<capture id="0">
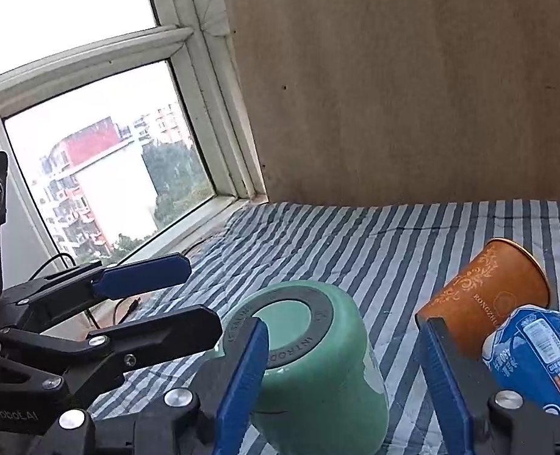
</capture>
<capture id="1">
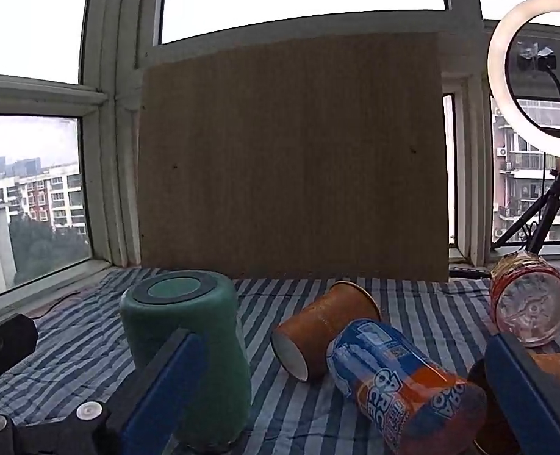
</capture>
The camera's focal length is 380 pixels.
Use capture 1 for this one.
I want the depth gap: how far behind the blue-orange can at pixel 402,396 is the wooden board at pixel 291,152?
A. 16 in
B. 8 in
A

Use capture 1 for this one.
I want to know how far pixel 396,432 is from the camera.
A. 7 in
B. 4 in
A

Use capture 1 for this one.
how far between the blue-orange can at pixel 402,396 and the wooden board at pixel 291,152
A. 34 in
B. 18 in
B

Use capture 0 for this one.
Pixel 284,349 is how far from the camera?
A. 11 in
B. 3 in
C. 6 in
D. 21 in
C

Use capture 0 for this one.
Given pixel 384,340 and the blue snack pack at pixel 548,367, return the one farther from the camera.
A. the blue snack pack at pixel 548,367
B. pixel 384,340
B

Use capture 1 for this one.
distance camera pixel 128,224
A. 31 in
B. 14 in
A

